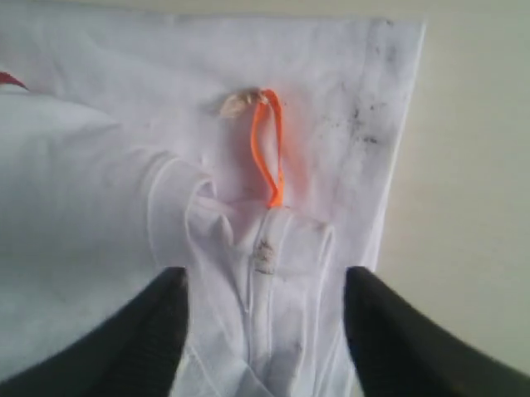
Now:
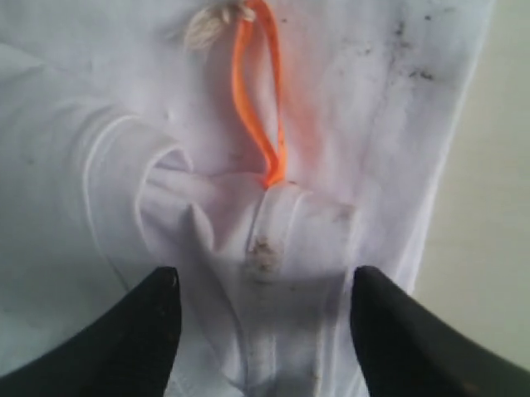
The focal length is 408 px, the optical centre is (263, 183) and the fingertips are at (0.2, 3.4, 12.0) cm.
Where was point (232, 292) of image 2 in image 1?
[241, 281]
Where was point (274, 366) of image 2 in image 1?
[270, 341]
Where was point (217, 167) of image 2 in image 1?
[234, 196]
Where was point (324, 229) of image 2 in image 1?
[307, 237]
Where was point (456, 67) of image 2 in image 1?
[390, 136]
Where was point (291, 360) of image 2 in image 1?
[283, 335]
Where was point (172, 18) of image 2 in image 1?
[212, 98]
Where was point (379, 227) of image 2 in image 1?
[346, 238]
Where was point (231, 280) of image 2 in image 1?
[241, 272]
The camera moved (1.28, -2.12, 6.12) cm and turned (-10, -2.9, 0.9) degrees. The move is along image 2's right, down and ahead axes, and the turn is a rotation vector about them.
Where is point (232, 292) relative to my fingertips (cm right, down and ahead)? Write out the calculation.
In image 1: (241, 281)
Lens distortion: small
With the camera's turn undone = (241, 281) rotated by (10, 2.9, -0.9) degrees = (263, 208)
Parallax in y = 208 - 292 = -84 px
Pixels from centre = 208 - 183 = 25 px
Depth = (focal length * move down - pixels from centre * move ahead) / parallax = (408 * (-2.12) - 25 * 6.12) / (-84) = (-864.96 - 153) / (-84) = -1017.96 / (-84) = 12.1 cm
Right of the camera = (x - centre x) * depth / focal length = (232 - 263) * 12.1 / 408 = -0.9 cm
Down from the camera = (y - centre y) * depth / focal length = (292 - 183) * 12.1 / 408 = 3.2 cm
Offset = (right, down, depth) - fingertips = (-0.9, 3.2, 12.1) - (0.2, 3.4, 12.0) = (-1.1, -0.2, 0.1) cm
Would the fingertips close on that exact spot? yes
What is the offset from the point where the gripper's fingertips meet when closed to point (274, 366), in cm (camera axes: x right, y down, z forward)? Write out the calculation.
In image 1: (270, 341)
Lens distortion: small
With the camera's turn undone = (270, 341) rotated by (10, 2.9, -0.9) degrees = (292, 264)
Parallax in y = 264 - 366 = -102 px
Pixels from centre = 264 - 183 = 81 px
Depth = (focal length * move down - pixels from centre * move ahead) / parallax = (408 * (-2.12) - 81 * 6.12) / (-102) = (-864.96 - 495.72) / (-102) = -1360.68 / (-102) = 13.3 cm
Right of the camera = (x - centre x) * depth / focal length = (274 - 263) * 13.3 / 408 = 0.4 cm
Down from the camera = (y - centre y) * depth / focal length = (366 - 183) * 13.3 / 408 = 6.0 cm
Offset = (right, down, depth) - fingertips = (0.4, 6.0, 13.3) - (0.2, 3.4, 12.0) = (0.2, 2.6, 1.3) cm
Would the fingertips close on that exact spot? no
